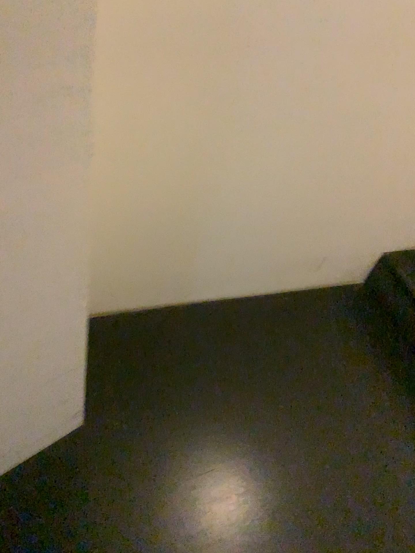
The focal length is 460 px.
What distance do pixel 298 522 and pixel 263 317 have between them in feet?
2.25

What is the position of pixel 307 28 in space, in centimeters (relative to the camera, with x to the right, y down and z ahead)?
(22, -54, 101)

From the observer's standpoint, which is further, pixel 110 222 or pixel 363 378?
pixel 363 378

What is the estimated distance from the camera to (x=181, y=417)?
4.46ft

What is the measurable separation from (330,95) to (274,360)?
860mm

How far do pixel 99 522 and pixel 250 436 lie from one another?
476mm

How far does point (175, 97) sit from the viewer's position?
105cm

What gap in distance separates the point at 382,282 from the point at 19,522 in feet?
4.92

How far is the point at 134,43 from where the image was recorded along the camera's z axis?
3.02 ft

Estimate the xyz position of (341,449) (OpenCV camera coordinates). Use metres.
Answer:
(0.41, 0.54, 1.39)

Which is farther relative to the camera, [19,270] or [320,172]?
[320,172]

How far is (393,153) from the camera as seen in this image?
1392 mm

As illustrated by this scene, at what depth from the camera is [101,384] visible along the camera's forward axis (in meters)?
1.38

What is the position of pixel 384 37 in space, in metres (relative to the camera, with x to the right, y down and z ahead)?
(0.42, -0.55, 1.09)

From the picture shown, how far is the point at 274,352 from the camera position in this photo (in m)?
1.60

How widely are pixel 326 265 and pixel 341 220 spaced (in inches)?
9.6

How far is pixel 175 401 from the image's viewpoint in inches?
54.7

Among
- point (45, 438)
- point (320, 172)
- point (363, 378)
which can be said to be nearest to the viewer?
point (45, 438)

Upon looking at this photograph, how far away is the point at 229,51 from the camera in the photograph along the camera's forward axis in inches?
39.4

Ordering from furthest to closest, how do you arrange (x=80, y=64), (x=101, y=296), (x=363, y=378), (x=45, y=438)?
(x=363, y=378) → (x=101, y=296) → (x=45, y=438) → (x=80, y=64)

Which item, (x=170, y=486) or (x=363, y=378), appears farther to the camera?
(x=363, y=378)

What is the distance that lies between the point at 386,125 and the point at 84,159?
3.18 feet

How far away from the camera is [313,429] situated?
1.41 metres
